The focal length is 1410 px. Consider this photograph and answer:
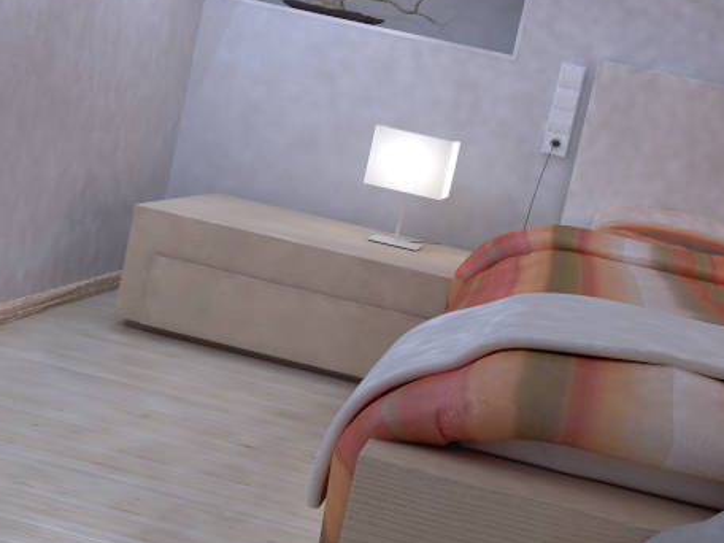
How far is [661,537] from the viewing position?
1.46 meters

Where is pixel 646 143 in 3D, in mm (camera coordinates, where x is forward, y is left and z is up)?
(4309, -874, 392)

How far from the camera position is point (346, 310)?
11.9 feet

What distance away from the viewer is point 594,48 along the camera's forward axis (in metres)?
4.41

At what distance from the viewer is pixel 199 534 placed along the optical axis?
7.37 feet

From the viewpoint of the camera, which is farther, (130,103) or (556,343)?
(130,103)

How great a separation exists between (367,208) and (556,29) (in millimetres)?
826

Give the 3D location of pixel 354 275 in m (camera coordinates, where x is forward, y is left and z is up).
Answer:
(3.63, 0.02, -0.01)

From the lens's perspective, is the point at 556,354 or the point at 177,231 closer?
the point at 556,354

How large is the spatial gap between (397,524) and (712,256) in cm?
221

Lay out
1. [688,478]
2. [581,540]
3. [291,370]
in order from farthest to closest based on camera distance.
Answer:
[291,370], [688,478], [581,540]

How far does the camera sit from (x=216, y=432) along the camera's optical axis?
2.88 m

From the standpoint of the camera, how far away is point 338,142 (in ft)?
15.0

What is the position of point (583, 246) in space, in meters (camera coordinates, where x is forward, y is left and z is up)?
(3.35, -0.53, 0.06)

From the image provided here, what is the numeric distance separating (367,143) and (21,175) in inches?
56.0

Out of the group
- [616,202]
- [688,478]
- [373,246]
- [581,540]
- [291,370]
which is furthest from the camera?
[616,202]

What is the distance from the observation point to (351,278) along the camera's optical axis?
3637 mm

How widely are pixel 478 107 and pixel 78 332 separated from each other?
62.1 inches

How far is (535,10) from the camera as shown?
14.5 ft

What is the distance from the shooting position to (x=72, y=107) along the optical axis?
11.9 ft

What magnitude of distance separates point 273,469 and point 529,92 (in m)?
2.10

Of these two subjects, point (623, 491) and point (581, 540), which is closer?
point (581, 540)

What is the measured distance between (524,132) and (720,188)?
24.9 inches
